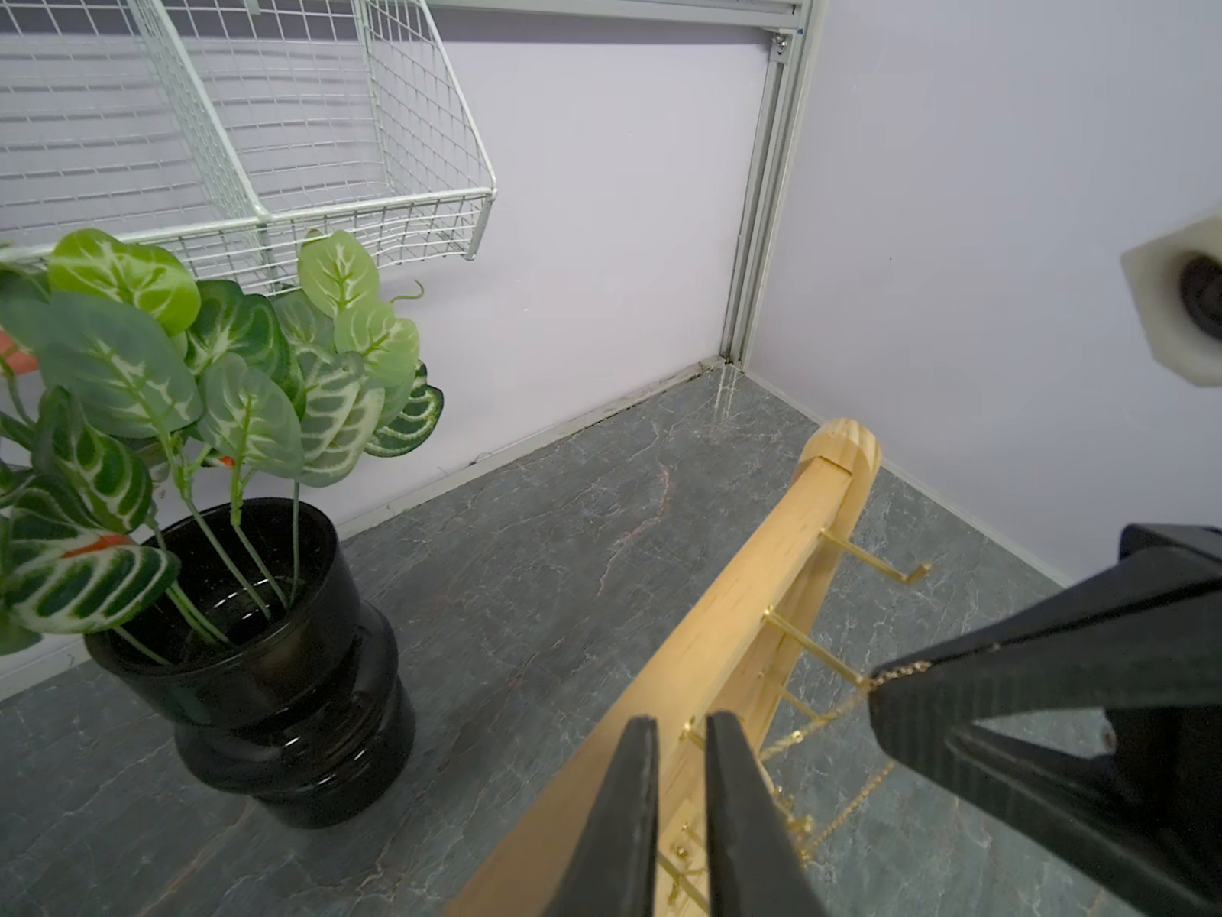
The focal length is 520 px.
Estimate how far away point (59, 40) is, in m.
0.263
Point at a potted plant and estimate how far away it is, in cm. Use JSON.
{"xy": [194, 374], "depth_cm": 21.5}
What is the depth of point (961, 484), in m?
0.611
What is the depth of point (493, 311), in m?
0.510
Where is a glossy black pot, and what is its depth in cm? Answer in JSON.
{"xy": [260, 740], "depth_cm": 25.9}
